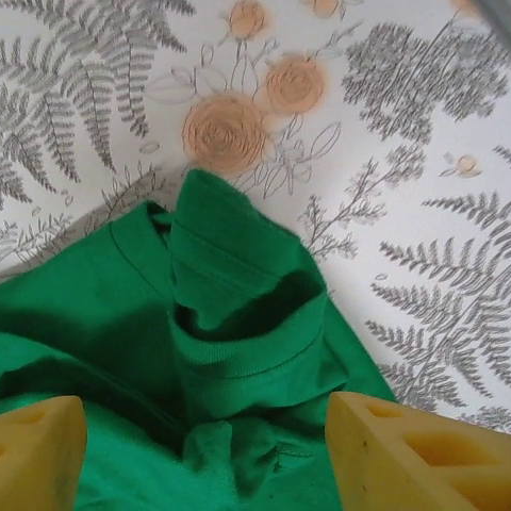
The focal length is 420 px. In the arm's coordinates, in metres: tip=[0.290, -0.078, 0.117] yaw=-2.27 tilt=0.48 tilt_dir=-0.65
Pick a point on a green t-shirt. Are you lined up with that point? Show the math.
Green t-shirt: at (199, 338)
Going straight down, the gripper lands at: (209, 359)
Gap right in the image ≈ -0.003 m
Gap up in the image ≈ 0.007 m
Image right, in the arm's axes = (cos(yaw), sin(yaw)) = (cos(-2.27), sin(-2.27)) = (-0.644, -0.765)
Image up, in the arm's axes = (-sin(yaw), cos(yaw)) = (0.765, -0.644)
Move = gap right × image right + gap up × image up = -0.003 × (-0.644, -0.765) + 0.007 × (0.765, -0.644) = (0.007, -0.002) m
Target = tip + move = (0.290, -0.078) + (0.007, -0.002) = (0.297, -0.080) m
Distance to move = √(0.007² + (-0.002)²) = 0.007 m
Lined up (within 0.02 m)? 0.007 < 0.02, so yes
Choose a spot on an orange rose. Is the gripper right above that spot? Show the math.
Orange rose: at (225, 135)
Going straight down, the gripper lands at: (209, 359)
Gap right in the image ≈ 0.009 m
Gap up in the image ≈ 0.096 m
Image right, in the arm's axes = (cos(yaw), sin(yaw)) = (cos(-2.27), sin(-2.27)) = (-0.644, -0.765)
Image up, in the arm's axes = (-sin(yaw), cos(yaw)) = (0.765, -0.644)
Move = gap right × image right + gap up × image up = 0.009 × (-0.644, -0.765) + 0.096 × (0.765, -0.644) = (0.068, -0.069) m
Target = tip + move = (0.290, -0.078) + (0.068, -0.069) = (0.358, -0.147) m
Distance to move = √(0.068² + (-0.069)²) = 0.097 m
Lined up (within 0.02 m)? 0.097 ≥ 0.02, so no
